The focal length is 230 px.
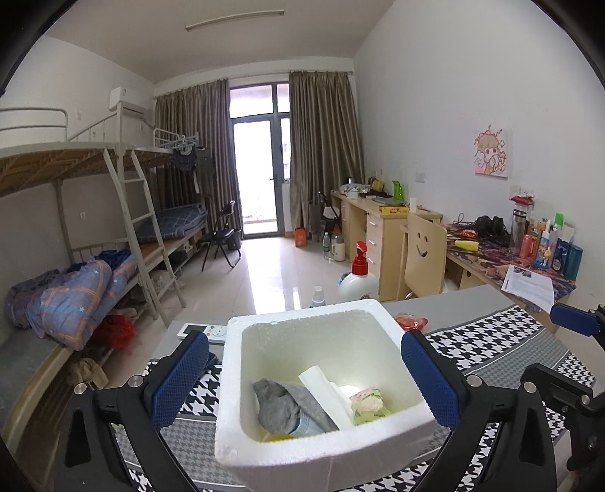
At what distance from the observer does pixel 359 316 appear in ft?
0.85

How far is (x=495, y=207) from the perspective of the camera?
1.02 m

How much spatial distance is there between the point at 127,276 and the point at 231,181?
7.908 ft

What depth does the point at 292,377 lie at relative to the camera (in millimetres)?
272

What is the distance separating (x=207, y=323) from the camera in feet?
1.56

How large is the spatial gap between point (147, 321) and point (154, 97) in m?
3.62

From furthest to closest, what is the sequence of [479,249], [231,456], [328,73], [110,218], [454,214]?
[328,73]
[110,218]
[454,214]
[479,249]
[231,456]

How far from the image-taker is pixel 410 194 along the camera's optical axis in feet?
6.84

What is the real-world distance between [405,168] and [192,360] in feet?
8.21

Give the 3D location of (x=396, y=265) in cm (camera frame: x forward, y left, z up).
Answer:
(169.1, -70.3, -1.1)

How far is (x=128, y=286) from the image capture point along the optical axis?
1.34 meters

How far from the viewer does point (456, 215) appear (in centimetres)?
142.9

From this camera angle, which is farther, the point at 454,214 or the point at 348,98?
the point at 348,98

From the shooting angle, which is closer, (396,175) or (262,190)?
(396,175)

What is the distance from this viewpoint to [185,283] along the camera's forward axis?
7.585 feet

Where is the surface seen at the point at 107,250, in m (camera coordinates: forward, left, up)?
(1.458, 1.678, 0.114)

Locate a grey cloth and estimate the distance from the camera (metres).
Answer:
[287,405], 0.204 metres

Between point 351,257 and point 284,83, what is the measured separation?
2935mm

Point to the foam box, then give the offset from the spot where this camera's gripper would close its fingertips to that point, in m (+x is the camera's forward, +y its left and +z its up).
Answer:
(324, 443), offset (-0.017, -0.013, -0.077)
